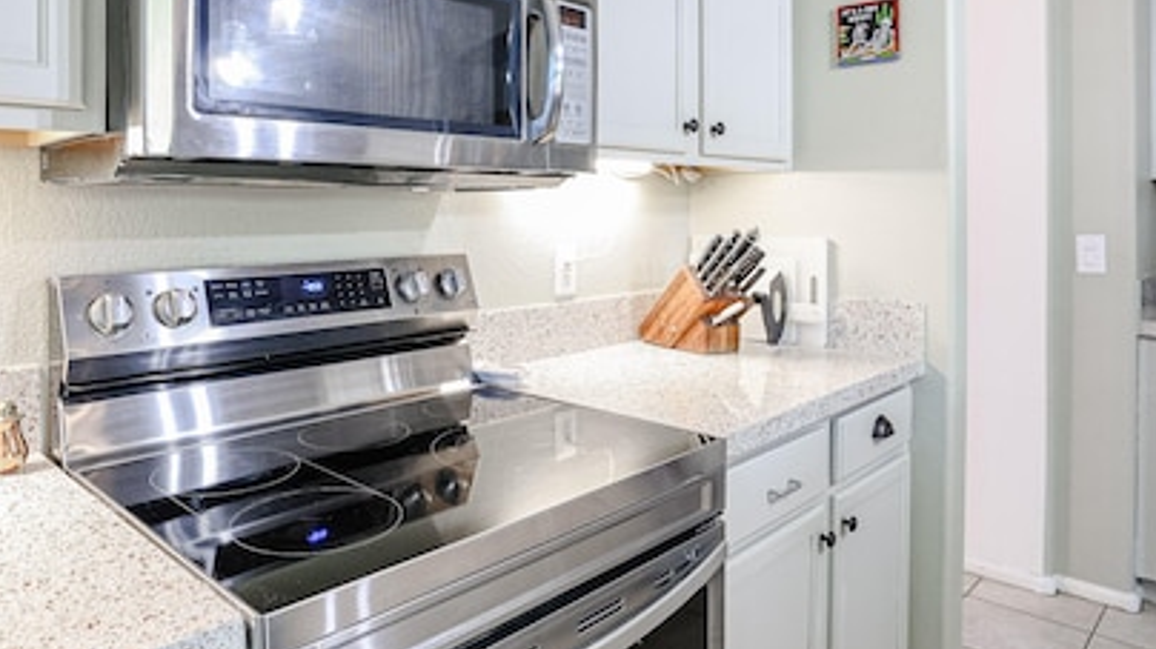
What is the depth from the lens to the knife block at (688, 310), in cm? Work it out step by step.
Edge pixels: (636, 330), (739, 330)
Real span across the view ≈ 24.7 cm
Span in the image = 739 - 636 = 103 px
Focal length ≈ 860 px
Distance from the camera = focal length · real span / span in the image = 860 · 24.7 / 103 = 206.2 cm
